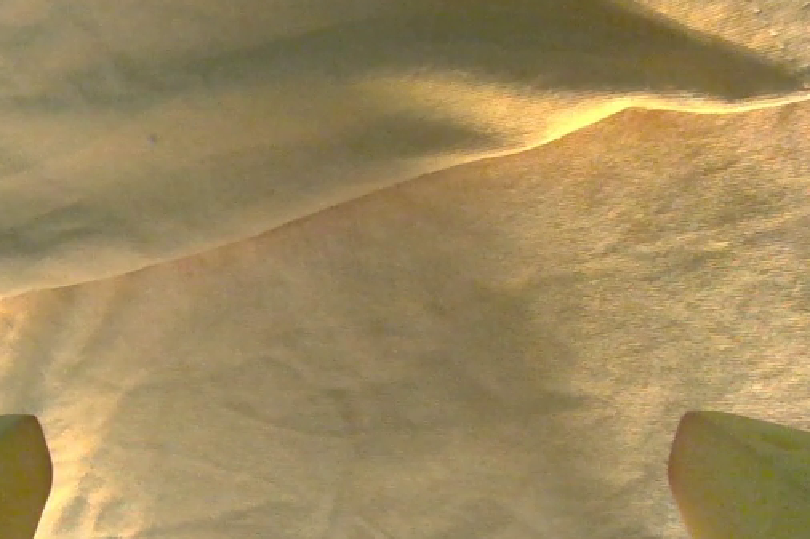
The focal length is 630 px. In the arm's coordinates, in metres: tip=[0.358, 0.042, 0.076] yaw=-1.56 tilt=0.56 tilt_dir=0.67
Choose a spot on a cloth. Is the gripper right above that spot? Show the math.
Cloth: pixel (357, 175)
Going straight down, the gripper lands at: (451, 349)
Offset right in the picture ≈ -0.024 m
Offset up in the picture ≈ 0.043 m
Picture right, in the arm's axes = (cos(yaw), sin(yaw)) = (cos(-1.56), sin(-1.56)) = (0.011, -1.000)
Picture up, in the arm's axes = (-sin(yaw), cos(yaw)) = (1.000, 0.011)
Move = offset right * picture right + offset up * picture up = -0.024 * (0.011, -1.000) + 0.043 * (1.000, 0.011) = (0.043, 0.024) m
New position = tip + move = (0.358, 0.042) + (0.043, 0.024) = (0.401, 0.066) m
Distance to move = sqrt(0.043^2 + 0.024^2) = 0.049 m
Lined up (within 0.02 m)? 0.049 >= 0.02, so no
